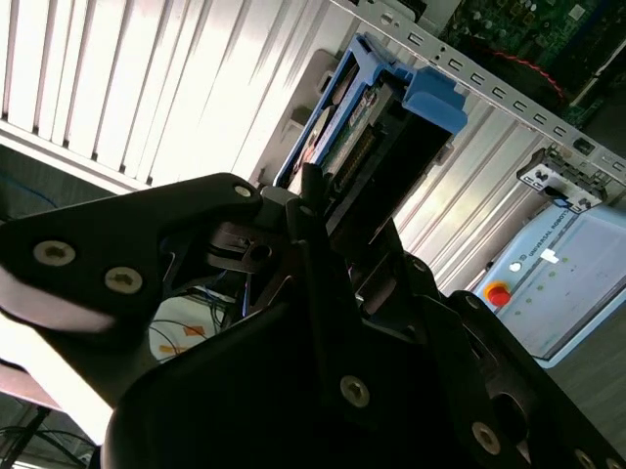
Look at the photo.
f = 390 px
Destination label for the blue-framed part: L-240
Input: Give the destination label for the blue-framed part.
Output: L-240
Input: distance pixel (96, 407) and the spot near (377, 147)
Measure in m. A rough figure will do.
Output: 0.10 meters
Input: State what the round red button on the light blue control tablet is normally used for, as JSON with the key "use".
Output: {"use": "emergency stop of the robot"}
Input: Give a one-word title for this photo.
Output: Robotics
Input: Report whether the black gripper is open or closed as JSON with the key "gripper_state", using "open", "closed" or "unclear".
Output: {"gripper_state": "unclear"}
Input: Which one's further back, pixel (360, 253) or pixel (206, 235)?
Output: pixel (360, 253)
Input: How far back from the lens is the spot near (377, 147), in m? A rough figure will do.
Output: 0.12 meters
